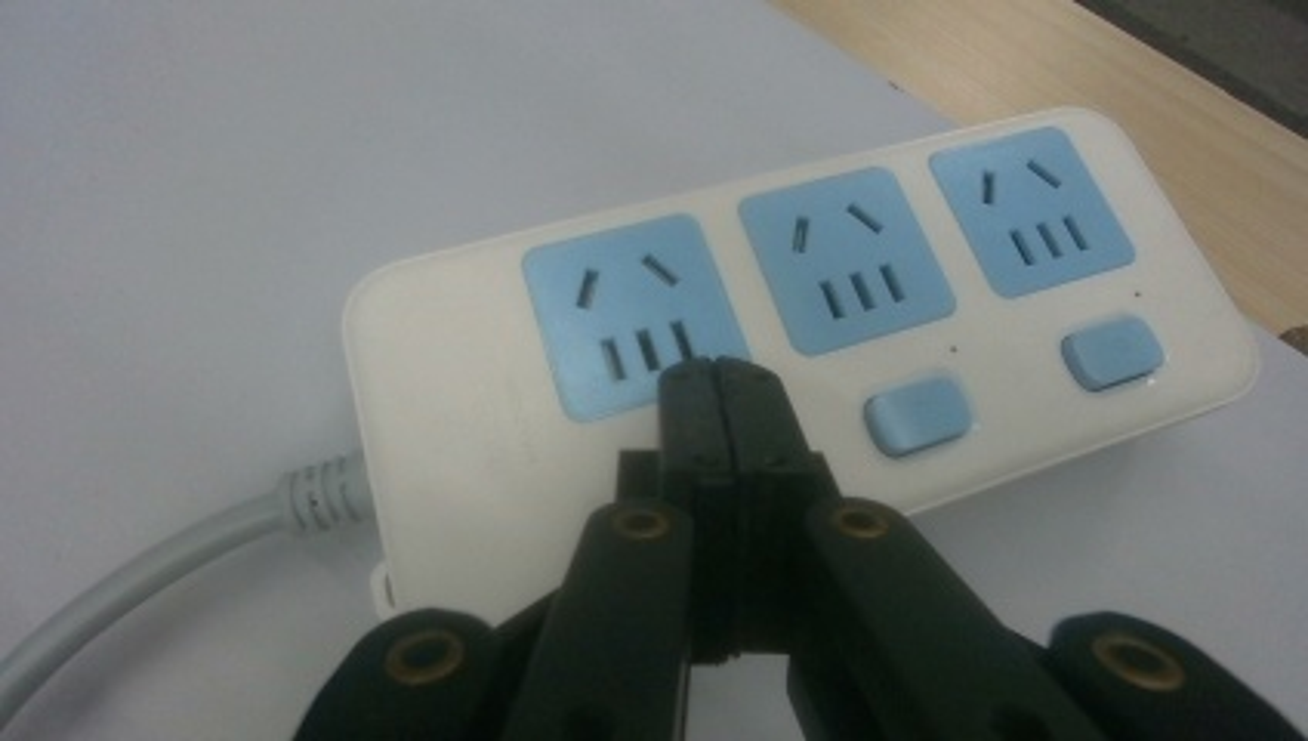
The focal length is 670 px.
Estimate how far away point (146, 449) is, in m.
0.14
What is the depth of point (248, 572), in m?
0.13
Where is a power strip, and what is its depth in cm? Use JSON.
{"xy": [964, 285], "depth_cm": 12.9}
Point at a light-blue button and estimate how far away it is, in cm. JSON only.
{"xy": [920, 412], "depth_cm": 11.8}
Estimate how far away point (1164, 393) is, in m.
0.12
